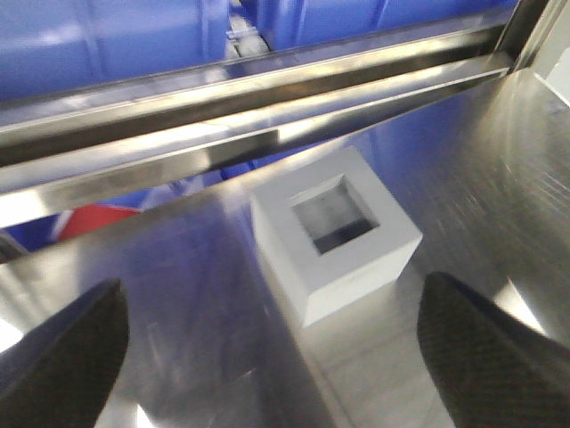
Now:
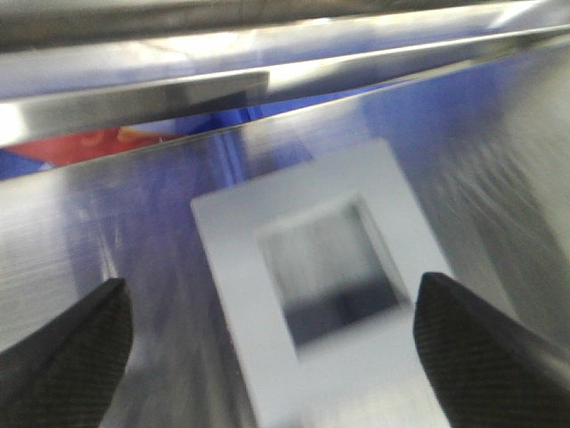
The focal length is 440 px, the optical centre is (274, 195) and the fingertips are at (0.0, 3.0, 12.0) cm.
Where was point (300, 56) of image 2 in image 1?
[298, 117]
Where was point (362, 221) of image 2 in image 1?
[348, 192]
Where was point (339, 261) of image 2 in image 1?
[338, 216]
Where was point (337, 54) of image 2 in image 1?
[324, 112]
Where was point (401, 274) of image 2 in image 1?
[372, 211]
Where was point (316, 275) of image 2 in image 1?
[326, 224]
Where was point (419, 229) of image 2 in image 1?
[380, 187]
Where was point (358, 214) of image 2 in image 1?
[346, 189]
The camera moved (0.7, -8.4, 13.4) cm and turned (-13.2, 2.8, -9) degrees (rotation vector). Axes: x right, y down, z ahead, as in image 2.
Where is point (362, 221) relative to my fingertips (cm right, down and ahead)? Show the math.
In image 1: (348, 192)
Lens distortion: small
Without the rotation = (348, 192) rotated by (13.2, -2.8, 9) degrees = (335, 100)
Parallax in y = 100 - 221 = -121 px
Pixels from centre = 100 - 195 = -95 px
Depth = (focal length × move down - pixels from centre × move ahead) / parallax = (440 × (-8.4) - (-95) × 13.4) / (-121) = (-3696 - (-1273)) / (-121) = -2423 / (-121) = 20.0 cm
Right of the camera = (x - centre x) × depth / focal length = (362 - 274) × 20.0 / 440 = 4.0 cm
Down from the camera = (y - centre y) × depth / focal length = (221 - 195) × 20.0 / 440 = 1.2 cm
From the fingertips = (right, down, depth) - fingertips = (4.0, 1.2, 20.0) - (0.0, 3.0, 12.0) = (4.0, -1.8, 8.0) cm
Would closing now pinch that exact spot? no
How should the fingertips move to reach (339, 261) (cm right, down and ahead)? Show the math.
In image 1: (338, 216)
Lens distortion: small
Without the rotation = (338, 216) rotated by (13.2, -2.8, 9) degrees = (321, 123)
Parallax in y = 123 - 261 = -138 px
Pixels from centre = 123 - 195 = -72 px
Depth = (focal length × move down - pixels from centre × move ahead) / parallax = (440 × (-8.4) - (-72) × 13.4) / (-138) = (-3696 - (-964.8)) / (-138) = -2731.2 / (-138) = 19.8 cm
Right of the camera = (x - centre x) × depth / focal length = (339 - 274) × 19.8 / 440 = 2.9 cm
Down from the camera = (y - centre y) × depth / focal length = (261 - 195) × 19.8 / 440 = 3.0 cm
From the fingertips = (right, down, depth) - fingertips = (2.9, 3.0, 19.8) - (0.0, 3.0, 12.0) = (2.9, 0.0, 7.8) cm
Would closing now pinch that exact spot? no
